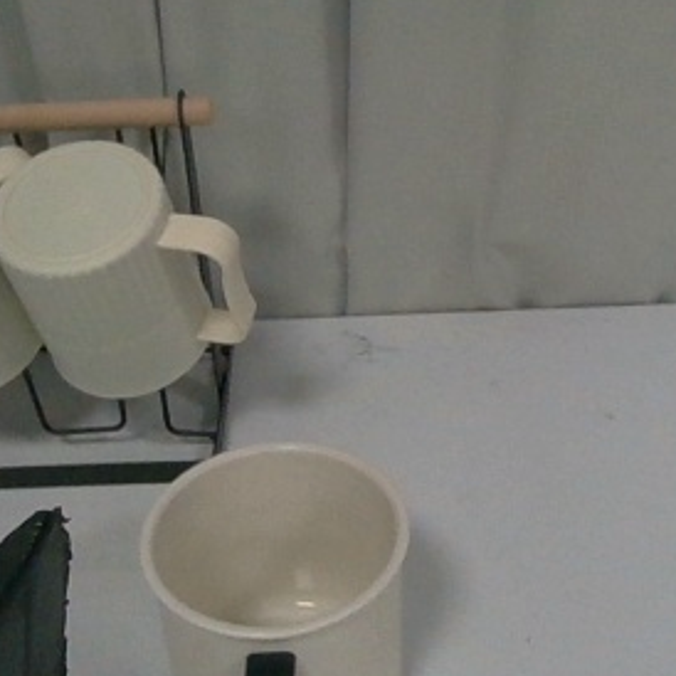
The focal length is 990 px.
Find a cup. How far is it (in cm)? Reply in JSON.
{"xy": [275, 548], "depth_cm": 40.6}
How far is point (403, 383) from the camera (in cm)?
56.4
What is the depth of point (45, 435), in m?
0.52
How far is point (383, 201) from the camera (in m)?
0.57
